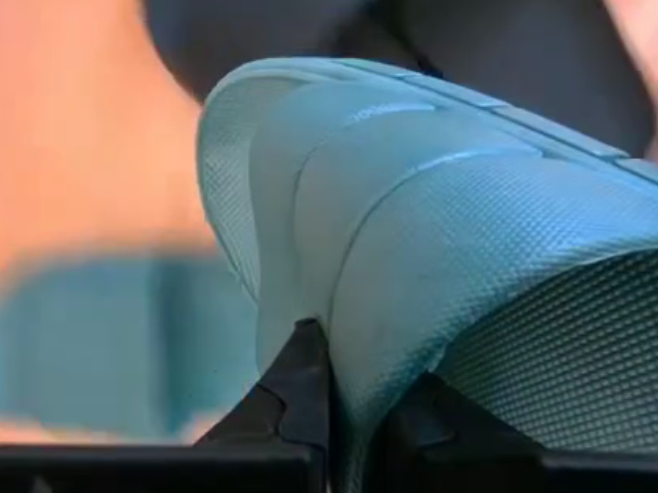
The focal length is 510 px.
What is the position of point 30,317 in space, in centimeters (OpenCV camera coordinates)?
(-18.3, 4.4, 29.1)

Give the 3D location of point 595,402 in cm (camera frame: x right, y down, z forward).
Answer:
(5.3, 3.1, 10.7)

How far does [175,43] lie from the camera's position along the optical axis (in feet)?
0.840

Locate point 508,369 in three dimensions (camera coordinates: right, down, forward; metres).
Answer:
(0.037, 0.026, 0.109)

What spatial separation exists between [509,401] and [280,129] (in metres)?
0.089

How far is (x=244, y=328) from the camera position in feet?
0.977

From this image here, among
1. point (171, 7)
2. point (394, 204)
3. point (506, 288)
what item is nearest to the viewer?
point (506, 288)

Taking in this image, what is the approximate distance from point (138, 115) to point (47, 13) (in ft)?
0.259

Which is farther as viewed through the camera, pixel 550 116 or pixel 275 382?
pixel 550 116

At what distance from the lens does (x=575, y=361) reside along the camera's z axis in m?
0.105

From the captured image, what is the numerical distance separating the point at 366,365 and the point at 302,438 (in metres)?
0.024

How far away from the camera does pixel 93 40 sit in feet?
0.922

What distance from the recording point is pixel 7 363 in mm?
293

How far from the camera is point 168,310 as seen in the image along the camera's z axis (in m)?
0.296

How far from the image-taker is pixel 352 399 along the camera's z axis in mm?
76

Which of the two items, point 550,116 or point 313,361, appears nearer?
point 313,361

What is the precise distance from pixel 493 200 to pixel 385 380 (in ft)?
0.113

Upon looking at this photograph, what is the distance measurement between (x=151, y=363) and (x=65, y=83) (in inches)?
6.83

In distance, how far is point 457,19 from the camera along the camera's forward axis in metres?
0.250

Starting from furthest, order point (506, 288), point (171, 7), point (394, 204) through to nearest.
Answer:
point (171, 7), point (394, 204), point (506, 288)

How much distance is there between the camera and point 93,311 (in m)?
0.293

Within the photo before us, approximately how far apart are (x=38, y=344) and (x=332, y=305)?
0.887ft

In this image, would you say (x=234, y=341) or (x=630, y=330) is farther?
(x=234, y=341)
